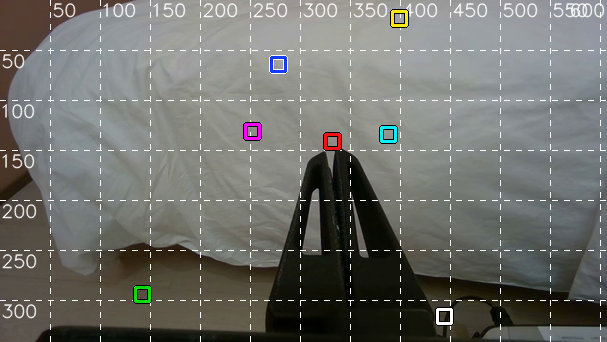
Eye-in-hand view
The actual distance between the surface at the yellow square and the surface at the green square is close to 89.9cm.
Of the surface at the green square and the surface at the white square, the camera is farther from the surface at the green square.
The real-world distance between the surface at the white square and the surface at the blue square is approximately 65.9cm.
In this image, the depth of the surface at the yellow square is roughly 51.2cm.
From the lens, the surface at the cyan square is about 47.5cm away.
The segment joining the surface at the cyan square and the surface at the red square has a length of 8.8cm.
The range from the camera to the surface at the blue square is 49.7cm.
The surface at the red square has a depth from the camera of 49.6cm.
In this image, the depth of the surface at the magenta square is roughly 51.9cm.
